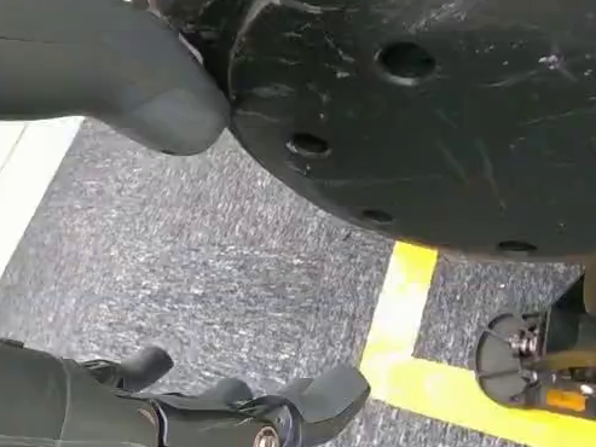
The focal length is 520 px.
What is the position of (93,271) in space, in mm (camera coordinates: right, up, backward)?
(-427, -99, -1044)

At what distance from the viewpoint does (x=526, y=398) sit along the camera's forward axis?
1.752 feet

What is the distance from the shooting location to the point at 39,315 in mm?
1096

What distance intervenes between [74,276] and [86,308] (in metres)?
0.107

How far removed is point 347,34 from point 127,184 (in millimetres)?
1081

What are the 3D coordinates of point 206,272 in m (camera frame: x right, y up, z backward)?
(-0.157, -0.083, -0.870)

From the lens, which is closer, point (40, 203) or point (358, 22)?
point (358, 22)

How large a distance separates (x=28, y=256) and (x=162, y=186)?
46.9cm

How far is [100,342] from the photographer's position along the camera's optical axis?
0.947 metres

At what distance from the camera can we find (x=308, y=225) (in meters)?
0.794

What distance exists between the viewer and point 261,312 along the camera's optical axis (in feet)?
2.548

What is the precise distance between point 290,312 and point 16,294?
0.799 meters

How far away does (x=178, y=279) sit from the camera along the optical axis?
89.9cm

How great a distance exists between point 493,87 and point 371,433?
605 mm

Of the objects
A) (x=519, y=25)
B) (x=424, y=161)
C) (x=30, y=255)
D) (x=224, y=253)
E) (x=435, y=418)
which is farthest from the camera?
(x=30, y=255)

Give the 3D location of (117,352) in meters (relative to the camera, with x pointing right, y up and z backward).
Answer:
(-0.329, -0.235, -0.911)

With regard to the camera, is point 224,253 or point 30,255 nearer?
point 224,253

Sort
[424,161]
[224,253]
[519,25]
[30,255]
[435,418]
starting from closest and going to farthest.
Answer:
[519,25]
[424,161]
[435,418]
[224,253]
[30,255]

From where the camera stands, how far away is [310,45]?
87 mm

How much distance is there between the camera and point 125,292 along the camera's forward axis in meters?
0.963

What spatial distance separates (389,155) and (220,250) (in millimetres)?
782

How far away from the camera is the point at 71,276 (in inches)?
42.65

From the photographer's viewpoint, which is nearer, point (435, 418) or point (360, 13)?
point (360, 13)
